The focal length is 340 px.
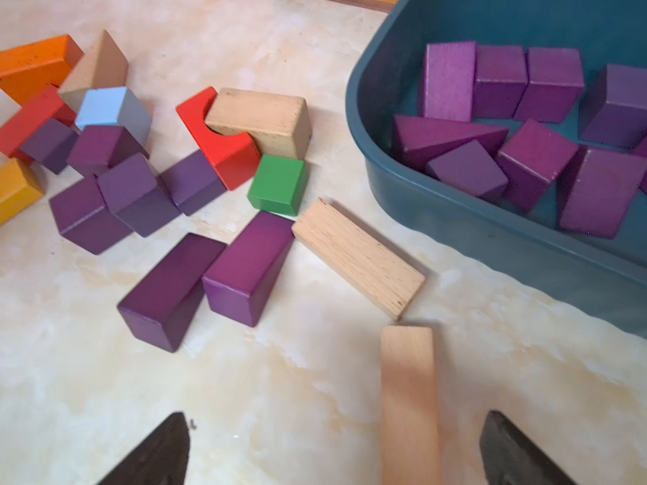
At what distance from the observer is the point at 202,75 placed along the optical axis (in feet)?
0.914

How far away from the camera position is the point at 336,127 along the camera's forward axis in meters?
0.240

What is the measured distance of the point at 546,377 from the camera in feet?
0.532

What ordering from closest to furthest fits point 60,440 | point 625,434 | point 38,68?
point 625,434 < point 60,440 < point 38,68

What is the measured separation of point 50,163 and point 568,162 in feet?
1.074

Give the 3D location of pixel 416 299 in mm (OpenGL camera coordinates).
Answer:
(51, -29, -184)

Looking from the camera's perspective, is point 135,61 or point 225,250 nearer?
point 225,250

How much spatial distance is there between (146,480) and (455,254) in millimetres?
167

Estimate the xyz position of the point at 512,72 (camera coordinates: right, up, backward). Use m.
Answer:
(0.113, 0.094, -0.198)

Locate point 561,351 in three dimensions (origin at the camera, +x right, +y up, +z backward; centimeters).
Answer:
(11.8, -5.0, -16.6)

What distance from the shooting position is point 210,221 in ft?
0.729

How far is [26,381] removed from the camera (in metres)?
0.193

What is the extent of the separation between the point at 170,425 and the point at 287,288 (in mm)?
110

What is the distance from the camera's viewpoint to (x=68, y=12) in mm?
337

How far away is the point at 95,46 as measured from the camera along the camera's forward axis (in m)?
0.260

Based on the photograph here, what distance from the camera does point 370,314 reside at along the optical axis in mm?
185

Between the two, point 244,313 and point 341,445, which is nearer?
point 341,445

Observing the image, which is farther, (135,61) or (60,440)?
(135,61)

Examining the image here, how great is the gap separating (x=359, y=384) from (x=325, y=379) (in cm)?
1.8

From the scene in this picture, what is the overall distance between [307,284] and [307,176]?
0.222 ft

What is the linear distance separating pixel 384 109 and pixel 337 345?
130 millimetres

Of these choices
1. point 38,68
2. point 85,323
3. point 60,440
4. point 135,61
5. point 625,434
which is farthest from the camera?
point 135,61

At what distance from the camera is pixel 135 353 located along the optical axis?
0.631 ft
